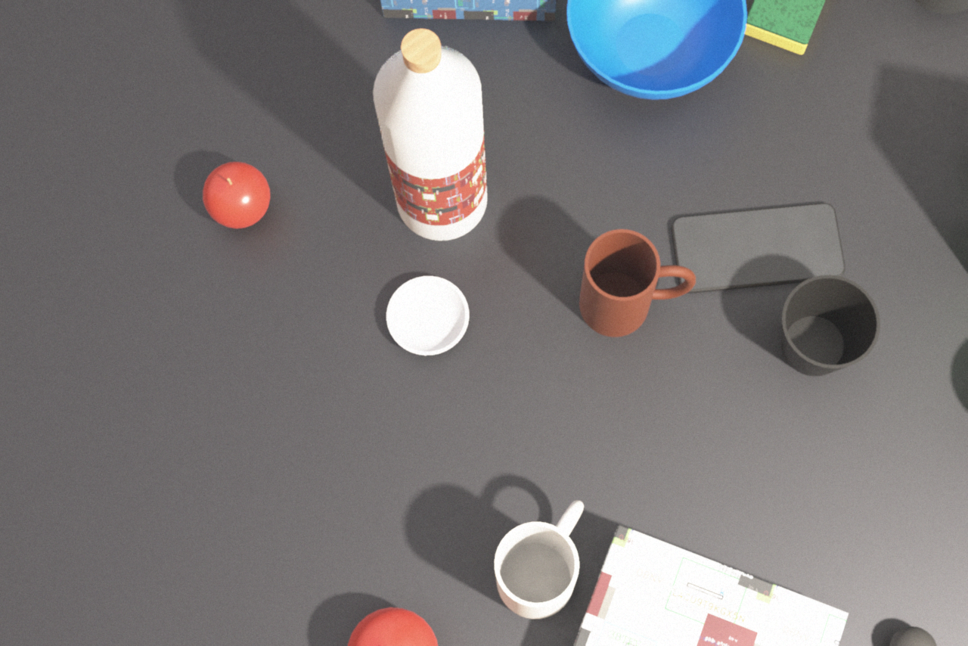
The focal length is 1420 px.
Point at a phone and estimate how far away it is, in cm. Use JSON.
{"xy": [758, 246], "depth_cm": 135.0}
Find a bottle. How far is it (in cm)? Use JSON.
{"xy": [432, 136], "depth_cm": 114.2}
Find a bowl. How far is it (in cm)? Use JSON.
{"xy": [427, 315], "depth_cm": 134.3}
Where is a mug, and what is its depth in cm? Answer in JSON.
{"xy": [538, 566], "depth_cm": 127.4}
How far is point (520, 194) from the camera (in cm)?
138.0
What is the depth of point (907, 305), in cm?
133.9
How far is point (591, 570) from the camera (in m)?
1.276
